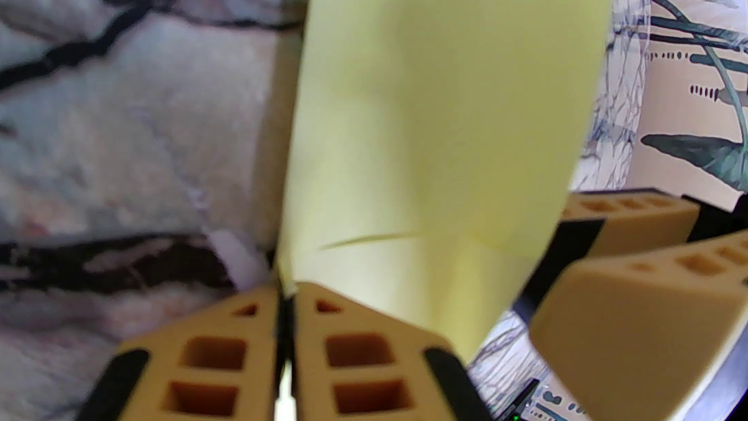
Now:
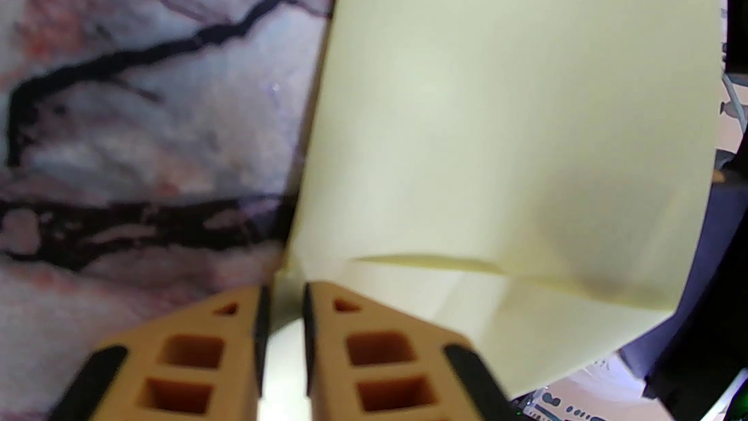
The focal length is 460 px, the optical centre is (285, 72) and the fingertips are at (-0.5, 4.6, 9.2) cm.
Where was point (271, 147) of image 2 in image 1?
[154, 181]
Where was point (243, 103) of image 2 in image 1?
[110, 132]
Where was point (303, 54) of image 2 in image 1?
[184, 71]
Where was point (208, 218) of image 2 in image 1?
[88, 260]
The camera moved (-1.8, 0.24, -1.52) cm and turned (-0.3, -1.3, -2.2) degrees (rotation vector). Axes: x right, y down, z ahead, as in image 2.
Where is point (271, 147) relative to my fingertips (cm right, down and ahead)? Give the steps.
In image 1: (154, 181)
Lens distortion: small
Corrected for the turn = (154, 181) rotated by (0.3, 1.3, 2.2) degrees = (161, 173)
Parallax in x = 161 - 271 = -110 px
Pixels from centre = 161 - 285 = -124 px
Depth = (focal length * move right - pixels from centre * move ahead) / parallax = (460 * (-1.8) - (-124) * (-1.52)) / (-110) = (-828 - 188.48) / (-110) = -1016.48 / (-110) = 9.2 cm
Right of the camera = (x - centre x) * depth / focal length = (271 - 285) * 9.2 / 460 = -0.3 cm
Down from the camera = (y - centre y) * depth / focal length = (147 - 72) * 9.2 / 460 = 1.5 cm
Offset = (right, down, depth) - fingertips = (-0.3, 1.5, 9.2) - (-0.5, 4.6, 9.2) = (0.2, -3.1, 0.0) cm
Between the fingers? no
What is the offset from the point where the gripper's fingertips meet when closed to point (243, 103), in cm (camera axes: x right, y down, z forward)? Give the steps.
In image 1: (110, 132)
Lens distortion: small
Corrected for the turn = (110, 132) rotated by (0.3, 1.3, 2.2) degrees = (120, 123)
Parallax in x = 120 - 243 = -123 px
Pixels from centre = 120 - 285 = -165 px
Depth = (focal length * move right - pixels from centre * move ahead) / parallax = (460 * (-1.8) - (-165) * (-1.52)) / (-123) = (-828 - 250.8) / (-123) = -1078.8 / (-123) = 8.8 cm
Right of the camera = (x - centre x) * depth / focal length = (243 - 285) * 8.8 / 460 = -0.8 cm
Down from the camera = (y - centre y) * depth / focal length = (103 - 72) * 8.8 / 460 = 0.6 cm
Offset = (right, down, depth) - fingertips = (-0.8, 0.6, 8.8) - (-0.5, 4.6, 9.2) = (-0.3, -4.0, -0.4) cm
Between the fingers? no
